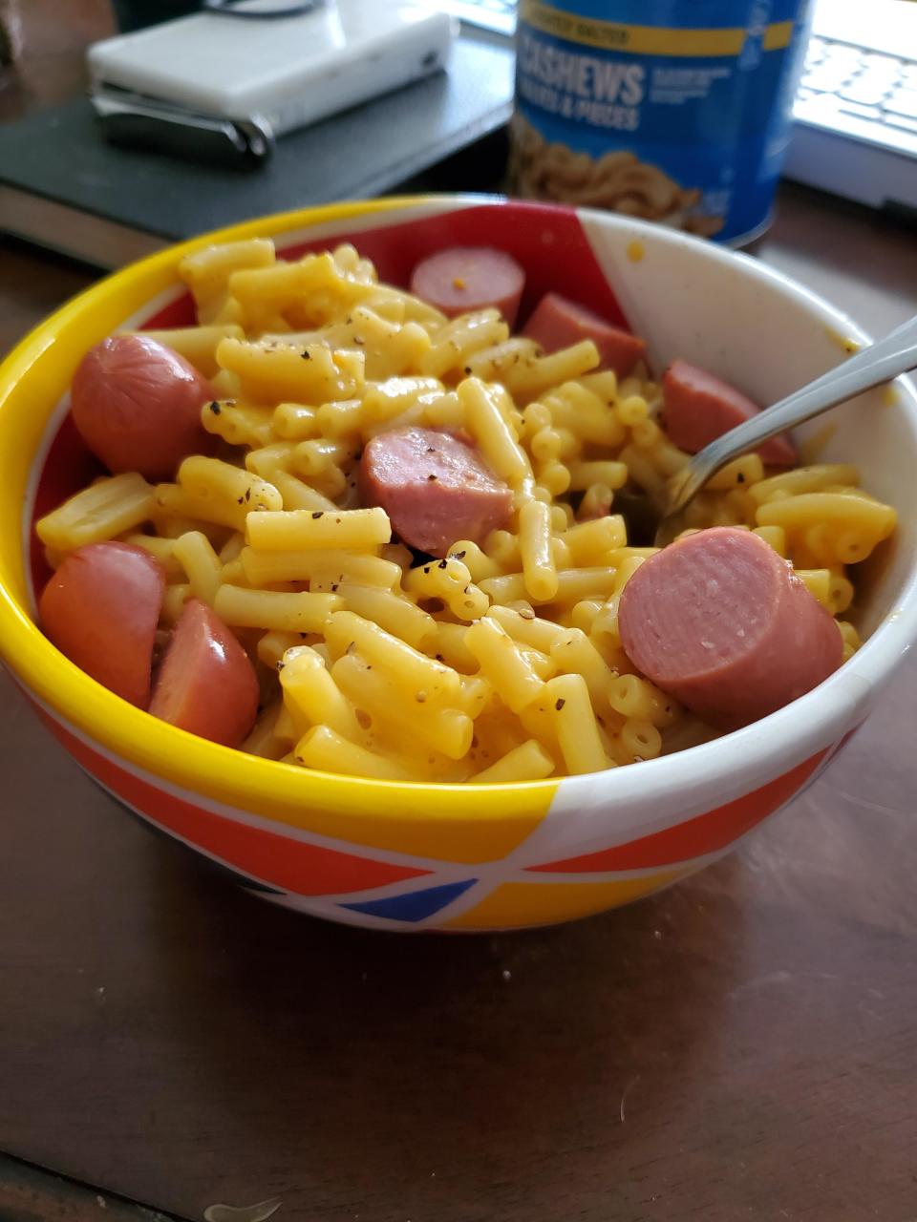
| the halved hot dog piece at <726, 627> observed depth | 0.233 metres. |
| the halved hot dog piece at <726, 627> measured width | 0.026 metres. |
